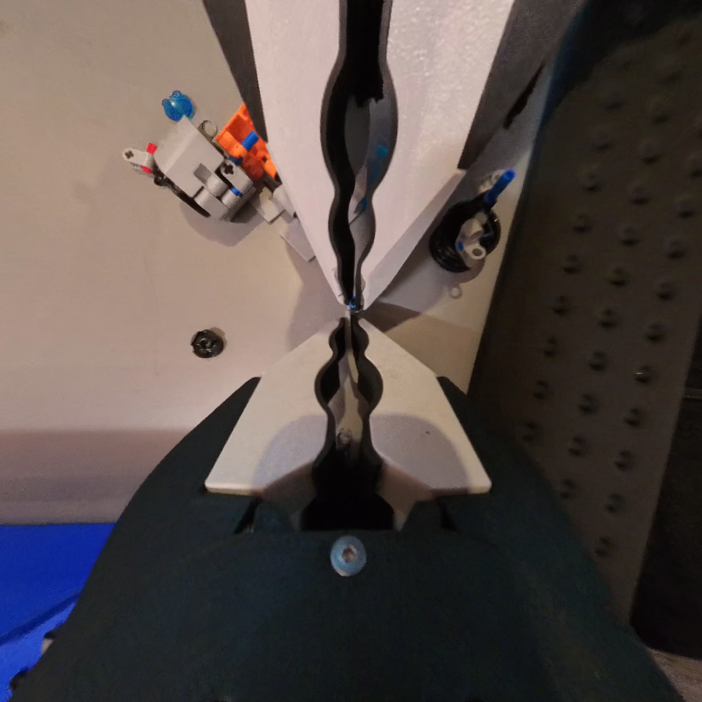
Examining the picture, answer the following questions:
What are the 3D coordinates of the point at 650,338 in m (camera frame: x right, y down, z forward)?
(0.149, -0.006, 0.146)

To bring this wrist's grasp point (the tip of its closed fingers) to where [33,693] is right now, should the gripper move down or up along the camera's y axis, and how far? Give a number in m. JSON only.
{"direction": "down", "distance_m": 0.061}

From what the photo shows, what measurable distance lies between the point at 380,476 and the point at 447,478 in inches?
0.61

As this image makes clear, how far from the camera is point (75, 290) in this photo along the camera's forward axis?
167mm

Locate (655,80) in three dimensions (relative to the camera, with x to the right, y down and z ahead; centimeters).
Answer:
(15.5, -13.8, 15.0)

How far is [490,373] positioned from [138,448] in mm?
195

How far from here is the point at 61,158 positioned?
0.559 feet

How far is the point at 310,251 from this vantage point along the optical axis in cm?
16.6

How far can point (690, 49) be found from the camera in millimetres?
150

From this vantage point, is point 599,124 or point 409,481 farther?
point 599,124

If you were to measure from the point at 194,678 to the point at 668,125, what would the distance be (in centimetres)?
26.4

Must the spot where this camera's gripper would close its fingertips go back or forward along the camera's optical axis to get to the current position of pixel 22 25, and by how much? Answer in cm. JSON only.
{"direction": "forward", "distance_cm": 2.2}

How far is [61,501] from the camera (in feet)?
0.529

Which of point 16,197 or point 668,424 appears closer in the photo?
point 668,424

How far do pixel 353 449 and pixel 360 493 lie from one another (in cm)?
2.4

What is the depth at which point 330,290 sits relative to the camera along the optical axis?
0.168 metres

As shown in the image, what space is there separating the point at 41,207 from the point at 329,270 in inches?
7.28

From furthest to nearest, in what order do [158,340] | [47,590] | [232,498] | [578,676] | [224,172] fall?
[158,340] > [224,172] > [47,590] > [232,498] > [578,676]

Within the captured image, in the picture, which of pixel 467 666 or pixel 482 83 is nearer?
pixel 467 666

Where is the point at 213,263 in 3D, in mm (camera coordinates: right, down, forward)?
(-79, -50, 168)

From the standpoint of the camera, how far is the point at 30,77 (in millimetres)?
172

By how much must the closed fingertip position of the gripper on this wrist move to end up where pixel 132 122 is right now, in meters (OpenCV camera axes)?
(-0.127, -0.117, 0.020)

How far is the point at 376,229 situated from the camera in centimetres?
9.8

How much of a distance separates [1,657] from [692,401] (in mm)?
392

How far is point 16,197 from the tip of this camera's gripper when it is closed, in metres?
0.207

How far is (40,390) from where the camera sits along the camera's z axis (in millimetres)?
164

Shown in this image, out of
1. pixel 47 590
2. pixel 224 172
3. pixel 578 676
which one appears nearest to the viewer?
pixel 578 676
